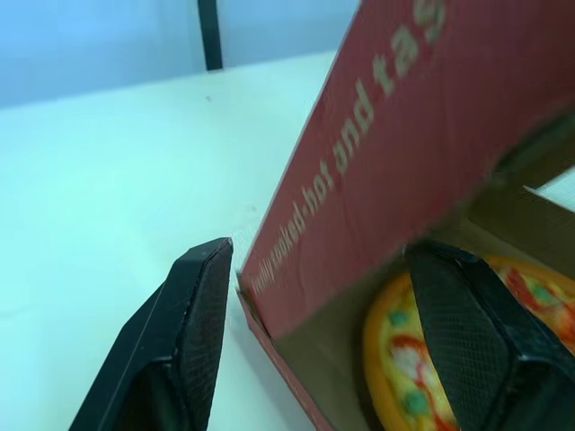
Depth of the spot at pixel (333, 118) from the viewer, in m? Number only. 0.092
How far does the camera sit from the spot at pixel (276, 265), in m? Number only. 0.150
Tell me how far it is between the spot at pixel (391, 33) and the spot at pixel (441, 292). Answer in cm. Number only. 5.7
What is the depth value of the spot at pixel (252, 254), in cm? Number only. 17.1
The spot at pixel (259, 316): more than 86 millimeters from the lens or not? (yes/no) Yes
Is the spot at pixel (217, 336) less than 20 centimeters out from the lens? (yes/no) Yes
